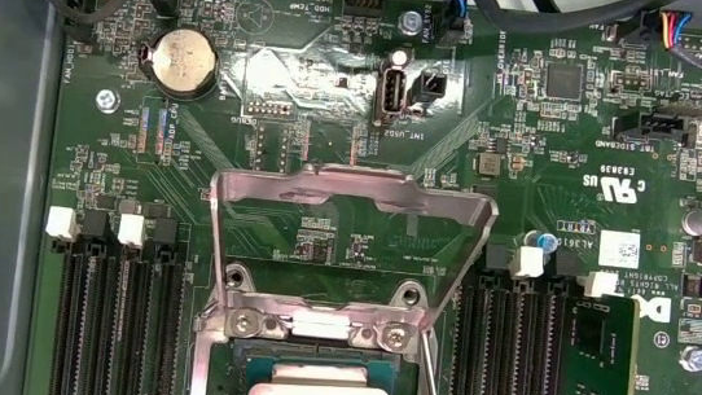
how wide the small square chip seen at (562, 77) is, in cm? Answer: Around 1 cm, I'd say.
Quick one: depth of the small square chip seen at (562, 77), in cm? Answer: Looks like 17 cm.
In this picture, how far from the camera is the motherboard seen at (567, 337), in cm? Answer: The depth is 16 cm.
